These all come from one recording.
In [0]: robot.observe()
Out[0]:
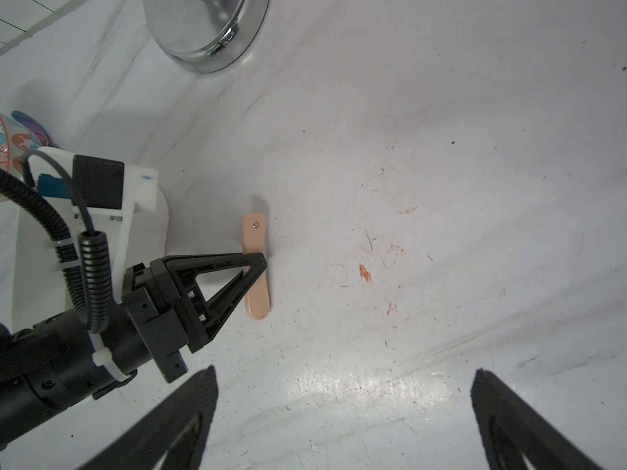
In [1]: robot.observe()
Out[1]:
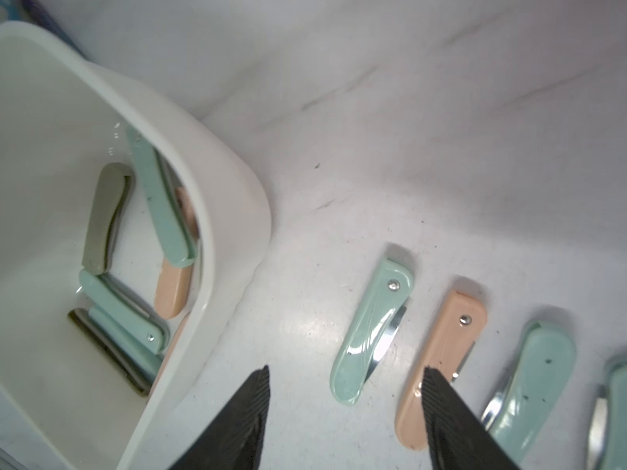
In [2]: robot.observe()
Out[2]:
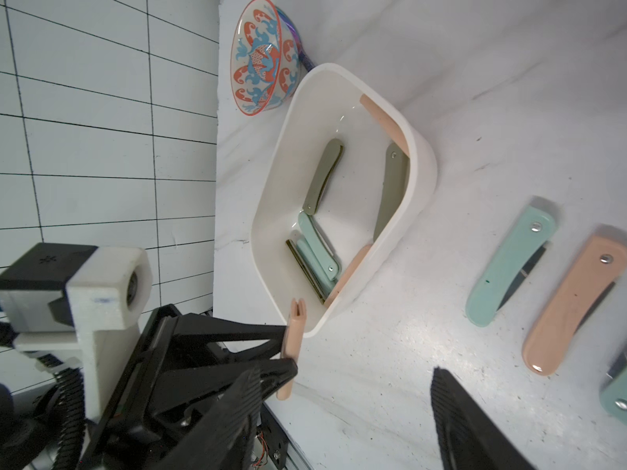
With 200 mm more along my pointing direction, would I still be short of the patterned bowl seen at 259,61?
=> yes
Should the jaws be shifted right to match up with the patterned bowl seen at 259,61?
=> no
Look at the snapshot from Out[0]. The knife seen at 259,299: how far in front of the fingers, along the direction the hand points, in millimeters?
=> 148 mm
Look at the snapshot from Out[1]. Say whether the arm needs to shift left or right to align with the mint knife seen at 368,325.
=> right
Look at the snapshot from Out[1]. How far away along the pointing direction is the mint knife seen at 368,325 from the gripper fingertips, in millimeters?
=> 55 mm
